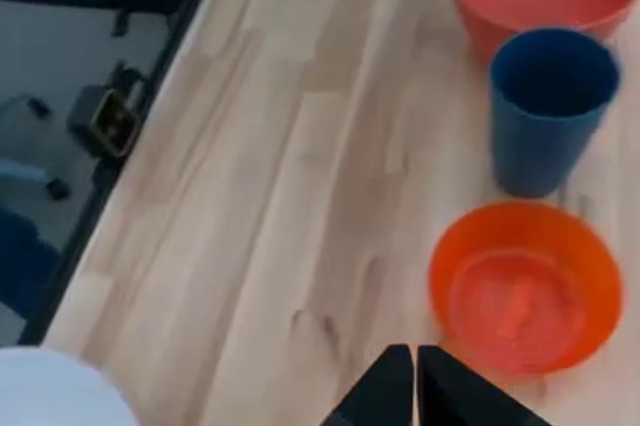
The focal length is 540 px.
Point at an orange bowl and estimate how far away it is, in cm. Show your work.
Pixel: (526, 287)
Edges: (525, 203), (525, 373)
Size in the image = 373 - 203 = 170 px
True size ≈ 11.2 cm
Distance = focal length × true size / size in the image = 540 × 11.2 / 170 = 35.6 cm
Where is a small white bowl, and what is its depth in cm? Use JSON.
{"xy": [17, 416], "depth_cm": 31.8}
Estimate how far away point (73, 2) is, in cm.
214.1
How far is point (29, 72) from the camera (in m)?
1.979
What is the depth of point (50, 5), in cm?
215.3
